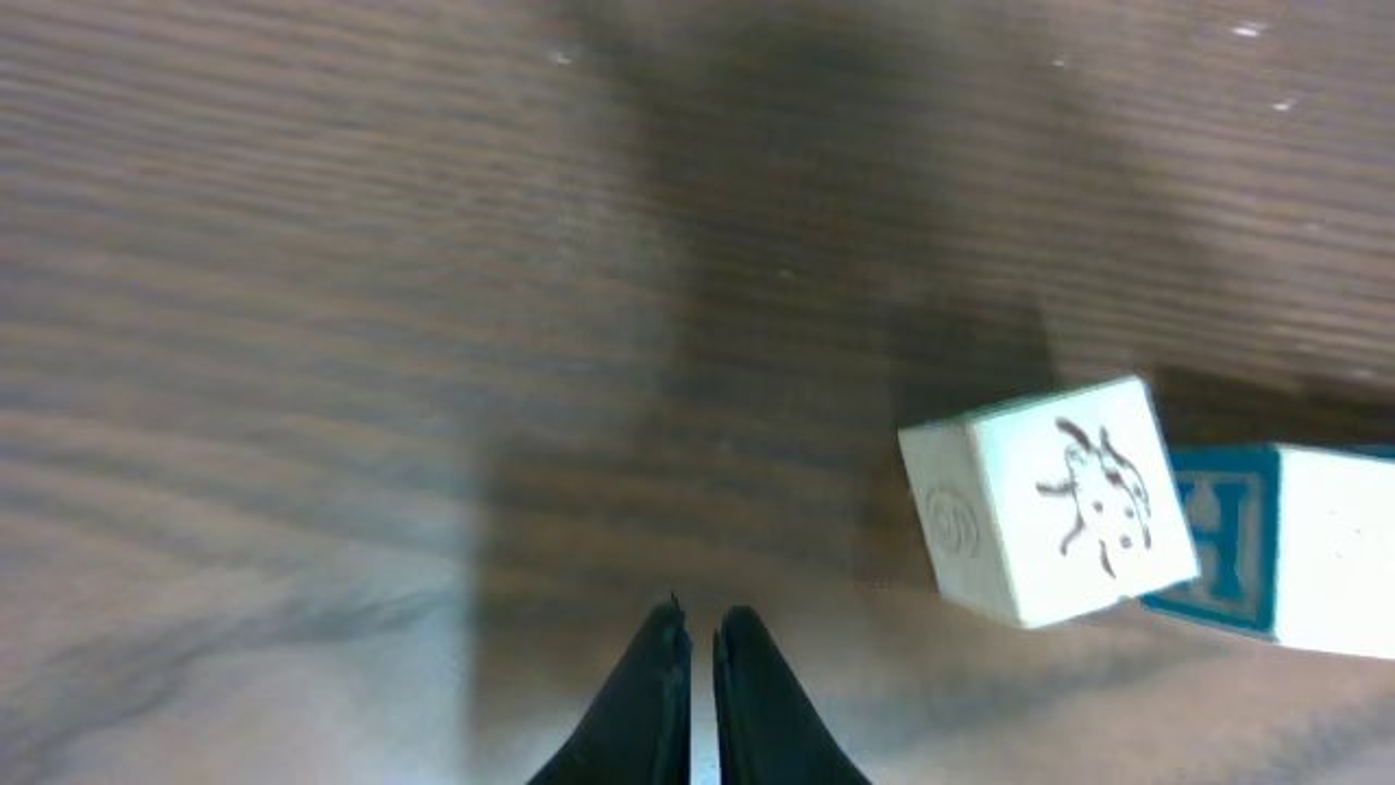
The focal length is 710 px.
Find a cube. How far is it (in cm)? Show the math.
Location: (1042, 489)
Edge pixels: (925, 540), (1172, 475)
Size in pixels = sqrt((1172 - 925)^2 + (540 - 475)^2) = 255 px
True size: about 3.9 cm
Distance = focal length * true size / size in pixels = 710 * 3.9 / 255 = 10.9 cm
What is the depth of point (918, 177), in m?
0.137
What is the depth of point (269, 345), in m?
0.121
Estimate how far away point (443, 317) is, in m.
0.125
